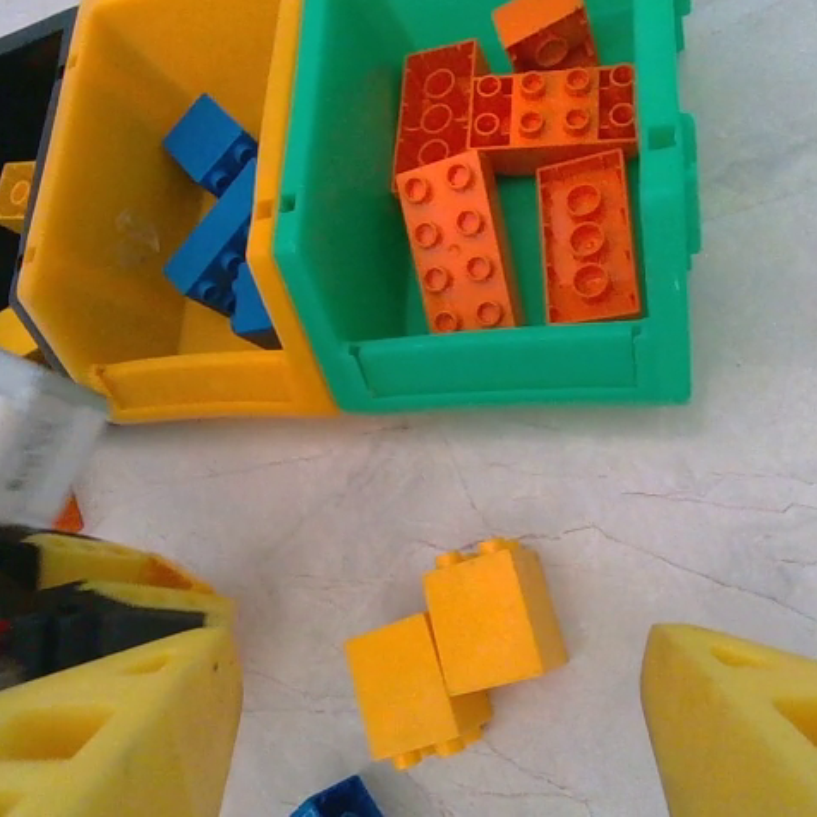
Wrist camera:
Prompt: Between the green container at <342, 249> and the yellow lego at <491, 610>, which sits closer to the robot's fingertips?
Response: The yellow lego.

Prompt: With respect to the yellow lego at <491, 610>, what is the relative position of the yellow-orange bin at <117, 206> along the camera's left/right, up/down and forward/back axes? I need it in m.
Response: Left by 0.156 meters, up by 0.150 meters and forward by 0.087 meters.

